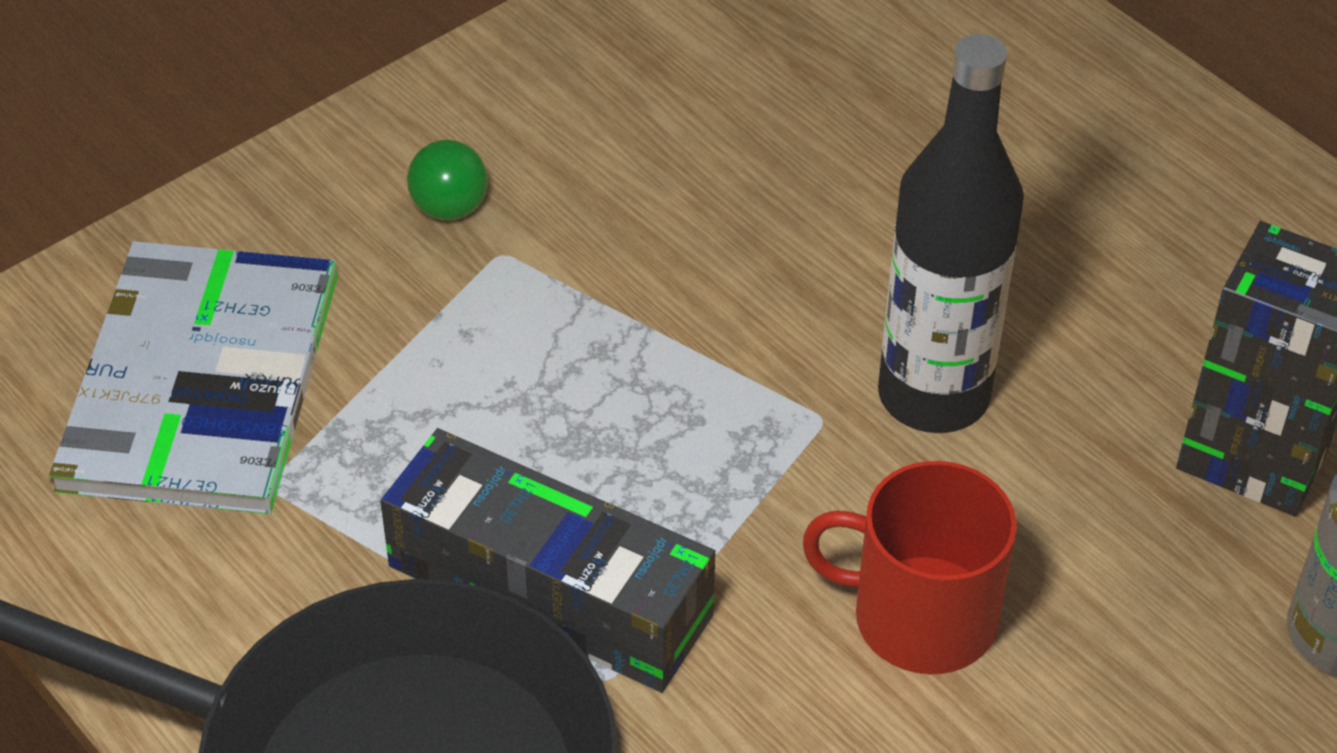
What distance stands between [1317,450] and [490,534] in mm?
515

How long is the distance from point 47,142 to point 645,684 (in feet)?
5.074

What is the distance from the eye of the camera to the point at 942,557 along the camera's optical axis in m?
1.561

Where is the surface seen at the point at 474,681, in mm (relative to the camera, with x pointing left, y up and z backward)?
(118, -185, -1501)

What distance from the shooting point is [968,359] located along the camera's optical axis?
62.34 inches

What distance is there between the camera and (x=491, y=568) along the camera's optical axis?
149.8 cm

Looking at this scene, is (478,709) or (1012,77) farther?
(1012,77)

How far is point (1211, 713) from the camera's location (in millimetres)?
1495

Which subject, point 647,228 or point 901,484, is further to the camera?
point 647,228

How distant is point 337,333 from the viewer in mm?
1689

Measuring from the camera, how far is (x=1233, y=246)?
175.0 centimetres

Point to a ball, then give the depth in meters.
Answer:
[447,180], 1.718 meters

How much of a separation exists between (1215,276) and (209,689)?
752 mm

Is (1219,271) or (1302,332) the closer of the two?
(1302,332)

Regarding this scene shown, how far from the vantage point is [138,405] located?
5.324 ft

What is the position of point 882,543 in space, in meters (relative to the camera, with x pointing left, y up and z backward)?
(-0.133, -0.103, -1.534)

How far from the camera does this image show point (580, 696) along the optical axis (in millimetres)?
1464

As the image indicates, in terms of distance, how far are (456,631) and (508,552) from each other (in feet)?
0.210
